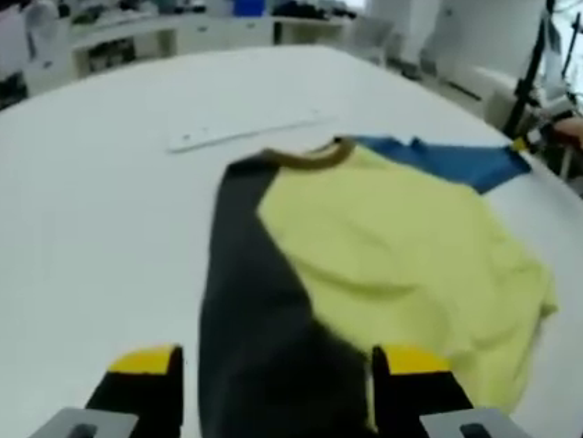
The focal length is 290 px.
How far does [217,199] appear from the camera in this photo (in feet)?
0.958

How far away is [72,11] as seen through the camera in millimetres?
3162

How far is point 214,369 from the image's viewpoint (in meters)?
0.169

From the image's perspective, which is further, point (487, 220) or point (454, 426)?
point (487, 220)

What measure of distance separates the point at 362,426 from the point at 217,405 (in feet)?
0.293

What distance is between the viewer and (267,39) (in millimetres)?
2103

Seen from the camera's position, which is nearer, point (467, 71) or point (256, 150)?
point (256, 150)

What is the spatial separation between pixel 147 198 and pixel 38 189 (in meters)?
0.185

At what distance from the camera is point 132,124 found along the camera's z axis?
1.383 feet

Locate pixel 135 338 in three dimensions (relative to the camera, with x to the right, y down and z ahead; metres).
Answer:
(-0.114, 0.088, 0.182)

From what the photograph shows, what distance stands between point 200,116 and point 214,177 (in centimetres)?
18.1

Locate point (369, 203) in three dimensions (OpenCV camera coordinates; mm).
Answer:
(86, -17, 314)

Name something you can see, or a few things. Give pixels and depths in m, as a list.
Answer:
- white flat strip (250,128): 0.425 m
- white table (28,259): 0.210 m

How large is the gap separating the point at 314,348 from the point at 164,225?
0.183 meters

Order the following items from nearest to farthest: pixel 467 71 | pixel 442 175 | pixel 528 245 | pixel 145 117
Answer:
pixel 528 245
pixel 442 175
pixel 145 117
pixel 467 71

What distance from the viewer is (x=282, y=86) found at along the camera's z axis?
1.927 ft

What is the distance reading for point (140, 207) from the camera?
281mm

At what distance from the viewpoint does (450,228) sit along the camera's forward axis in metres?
0.300
